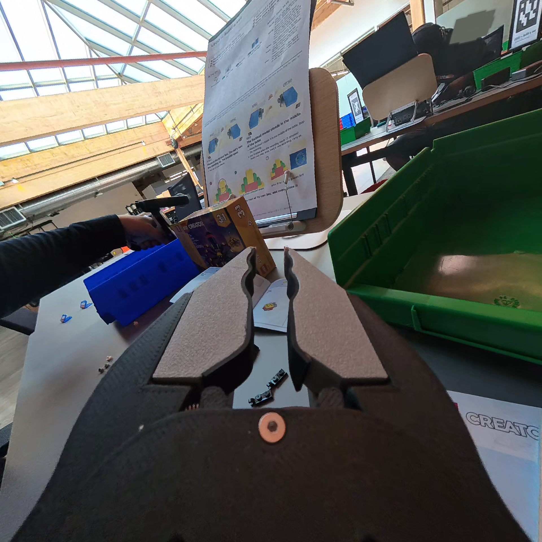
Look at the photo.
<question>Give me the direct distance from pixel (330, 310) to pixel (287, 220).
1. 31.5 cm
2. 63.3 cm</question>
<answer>1</answer>
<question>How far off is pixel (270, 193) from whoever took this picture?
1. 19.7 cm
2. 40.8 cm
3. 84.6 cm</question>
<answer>2</answer>
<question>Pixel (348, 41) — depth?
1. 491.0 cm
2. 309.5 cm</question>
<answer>1</answer>
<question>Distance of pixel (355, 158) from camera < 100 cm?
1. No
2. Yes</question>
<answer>1</answer>
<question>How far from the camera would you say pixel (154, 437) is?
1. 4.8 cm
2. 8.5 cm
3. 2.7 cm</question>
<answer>1</answer>
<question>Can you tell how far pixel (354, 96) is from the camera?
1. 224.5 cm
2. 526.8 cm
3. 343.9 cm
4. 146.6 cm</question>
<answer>1</answer>
